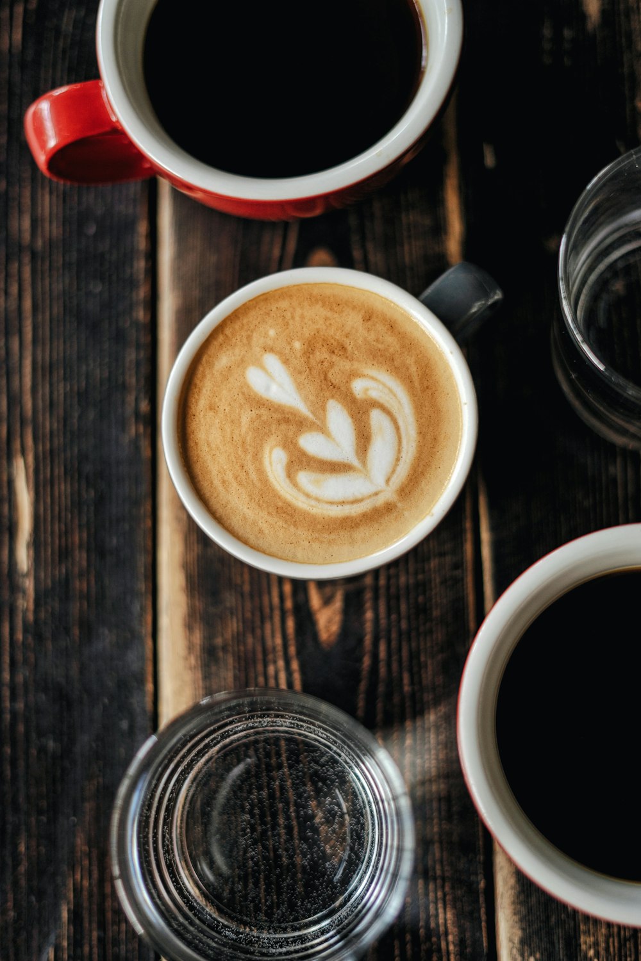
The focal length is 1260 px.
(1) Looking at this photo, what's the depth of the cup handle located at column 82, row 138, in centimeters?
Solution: 32.9 centimeters.
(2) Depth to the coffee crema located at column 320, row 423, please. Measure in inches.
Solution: 13.8 inches.
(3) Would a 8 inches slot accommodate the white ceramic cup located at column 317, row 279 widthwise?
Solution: Yes.
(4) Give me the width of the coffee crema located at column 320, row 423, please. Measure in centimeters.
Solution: 7.8 centimeters.
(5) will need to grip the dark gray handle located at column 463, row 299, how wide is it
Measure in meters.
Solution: 0.019 meters.
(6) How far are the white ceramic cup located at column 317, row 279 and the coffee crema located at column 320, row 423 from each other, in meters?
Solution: 0.040 meters.
